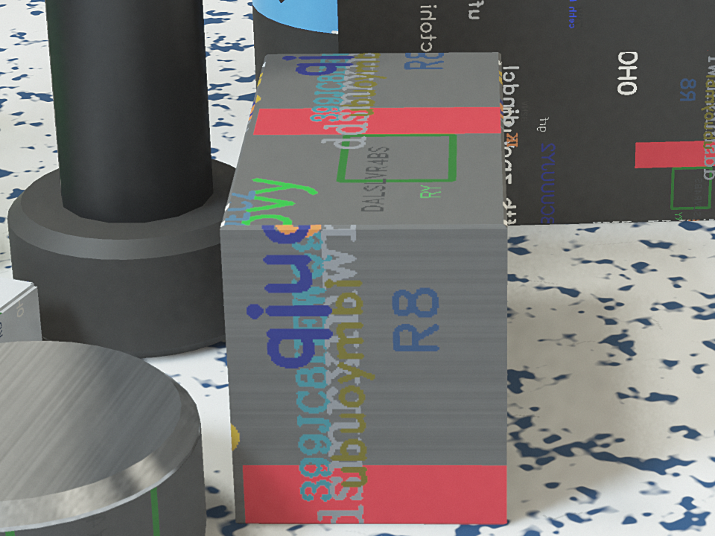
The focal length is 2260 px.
Of the surface at column 7, row 198 and the box seen at column 369, row 292, the one farther from the camera is the surface at column 7, row 198.
Measured from the camera, the surface at column 112, row 198 is 60 centimeters away.
In this image, the depth of the surface at column 345, row 408 is roughly 51 centimeters.
Measured from the camera, the surface at column 570, row 201 is 68 centimeters away.
